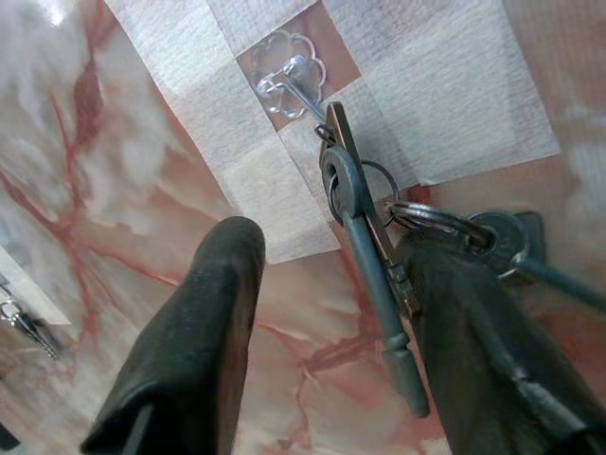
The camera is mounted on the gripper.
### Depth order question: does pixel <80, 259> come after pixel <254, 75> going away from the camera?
Yes.

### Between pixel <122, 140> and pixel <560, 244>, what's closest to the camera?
pixel <560, 244>

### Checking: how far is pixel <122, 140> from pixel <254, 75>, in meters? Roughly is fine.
0.07

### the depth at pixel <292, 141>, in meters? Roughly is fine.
0.12

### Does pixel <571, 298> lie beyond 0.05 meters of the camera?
Yes.

